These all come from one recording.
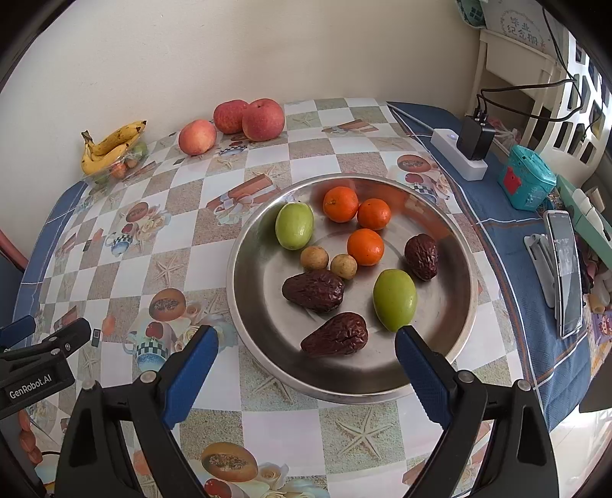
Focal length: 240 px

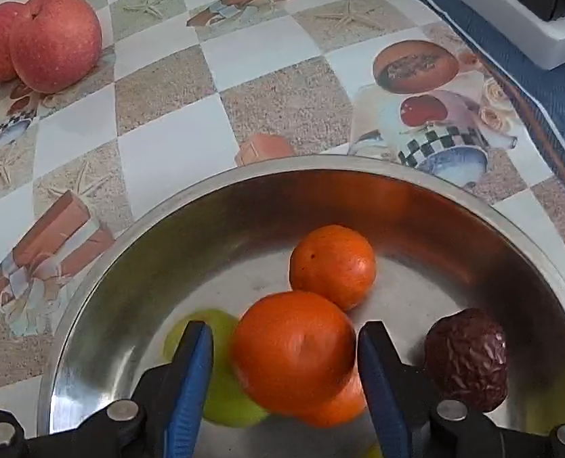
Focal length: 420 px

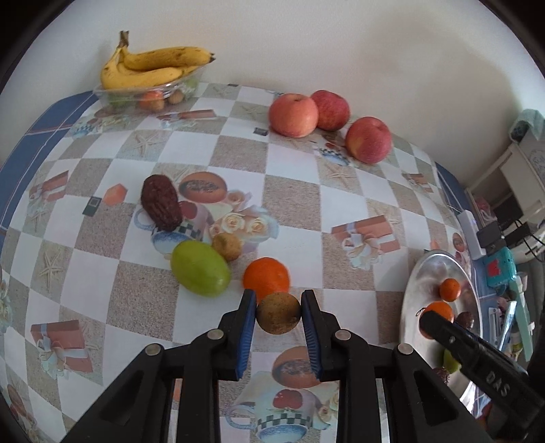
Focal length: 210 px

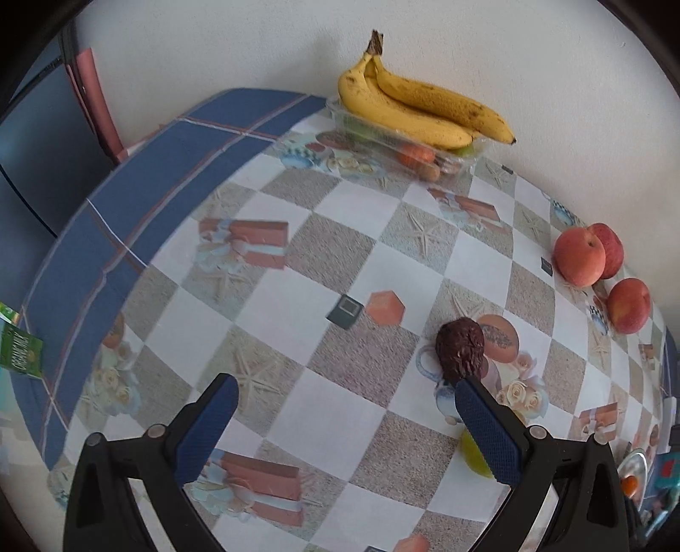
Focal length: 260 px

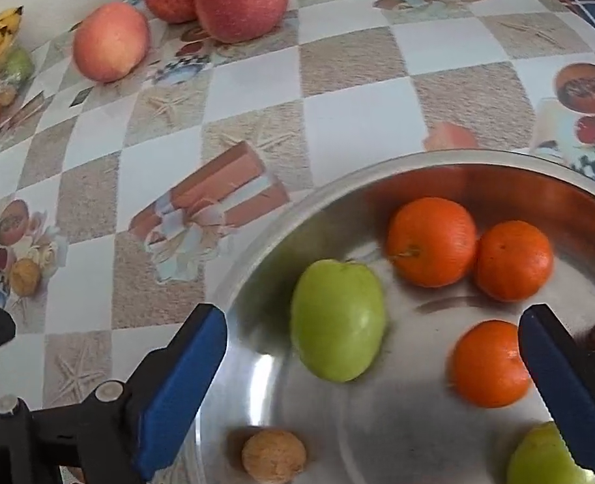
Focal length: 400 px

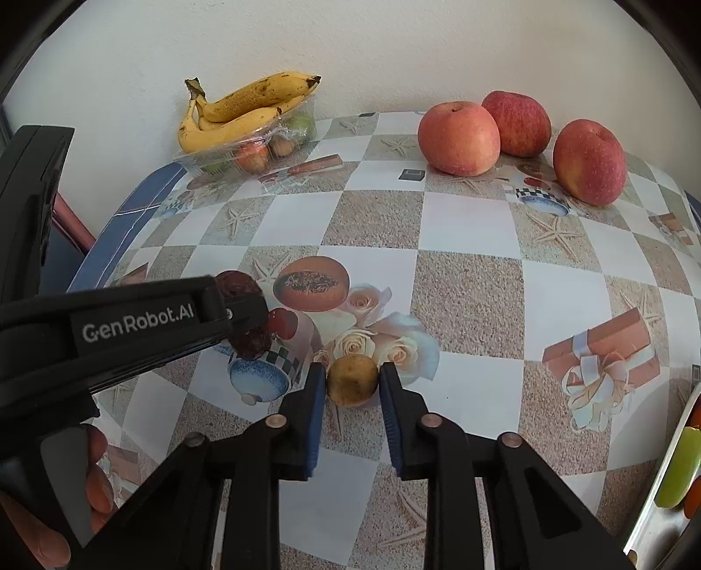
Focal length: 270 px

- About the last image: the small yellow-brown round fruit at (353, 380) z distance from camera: 114 millimeters
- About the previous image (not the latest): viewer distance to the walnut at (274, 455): 147 millimeters
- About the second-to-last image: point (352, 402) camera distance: 169 millimeters
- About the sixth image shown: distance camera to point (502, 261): 144 millimeters
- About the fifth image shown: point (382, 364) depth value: 172 millimeters
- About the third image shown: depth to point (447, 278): 241 millimeters
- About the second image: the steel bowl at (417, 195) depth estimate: 168 millimeters
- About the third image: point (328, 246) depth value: 217 millimeters
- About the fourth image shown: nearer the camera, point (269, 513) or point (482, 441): Point (482, 441)
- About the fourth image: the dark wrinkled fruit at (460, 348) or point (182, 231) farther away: Point (182, 231)
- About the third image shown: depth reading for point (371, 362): 58 millimeters
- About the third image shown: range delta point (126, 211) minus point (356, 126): -98 millimeters
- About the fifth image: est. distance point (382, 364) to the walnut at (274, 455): 63 millimeters
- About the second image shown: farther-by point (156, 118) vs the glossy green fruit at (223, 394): 84 millimeters
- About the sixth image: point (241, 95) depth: 226 millimeters
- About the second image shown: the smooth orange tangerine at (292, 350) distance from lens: 112 millimeters
